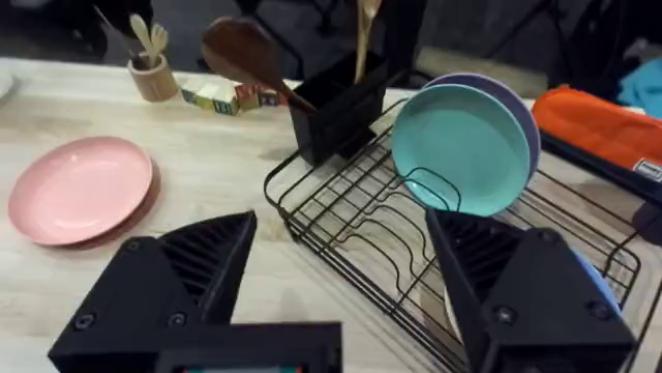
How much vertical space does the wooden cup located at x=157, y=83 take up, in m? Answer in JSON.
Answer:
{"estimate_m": 0.056}
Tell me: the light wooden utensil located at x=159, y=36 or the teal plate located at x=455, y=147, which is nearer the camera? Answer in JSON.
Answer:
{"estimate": "teal plate"}
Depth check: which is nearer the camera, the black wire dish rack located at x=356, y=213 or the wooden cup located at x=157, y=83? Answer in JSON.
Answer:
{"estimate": "black wire dish rack"}
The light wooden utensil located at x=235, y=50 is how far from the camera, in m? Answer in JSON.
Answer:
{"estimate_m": 0.389}
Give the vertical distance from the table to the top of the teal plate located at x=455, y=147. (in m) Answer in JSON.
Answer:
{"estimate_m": 0.154}
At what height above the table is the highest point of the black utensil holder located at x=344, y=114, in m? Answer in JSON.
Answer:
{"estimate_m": 0.129}
